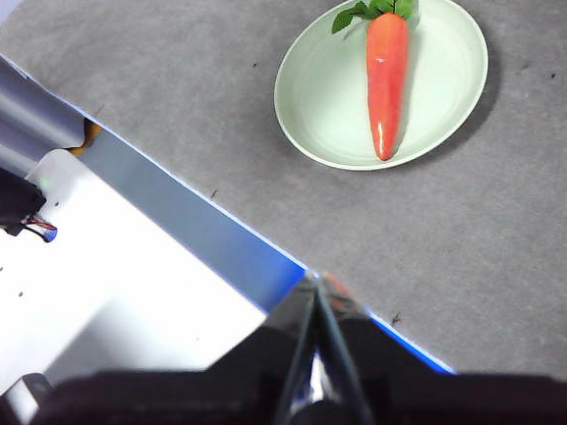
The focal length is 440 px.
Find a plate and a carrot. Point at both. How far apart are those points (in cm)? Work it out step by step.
Plate: at (321, 110), depth ≈ 44.4 cm
Carrot: at (393, 4), depth ≈ 42.7 cm
Difference across the image ≈ 12.0 cm
Depth difference = 44.4 - 42.7 = 1.7 cm
Straight-line distance = √(difference across the image² + depth difference²) = √(12.0² + 1.7²) = 12.1 cm
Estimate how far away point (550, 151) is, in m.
0.355
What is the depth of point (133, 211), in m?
0.471
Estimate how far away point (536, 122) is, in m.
0.368
